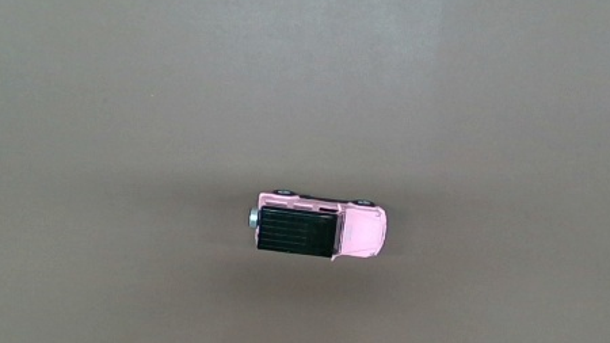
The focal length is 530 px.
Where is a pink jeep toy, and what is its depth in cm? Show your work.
Location: (292, 223)
Endpoints: (249, 216), (385, 233)
Size in pixels = √((385 - 249)² + (233 - 216)²) = 137 px
Physical size ≈ 13.0 cm
Distance = focal length × physical size / size in pixels = 530 × 13.0 / 137 = 50.3 cm
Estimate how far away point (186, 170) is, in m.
0.523
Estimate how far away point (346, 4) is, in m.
0.492
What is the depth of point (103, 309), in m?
0.552
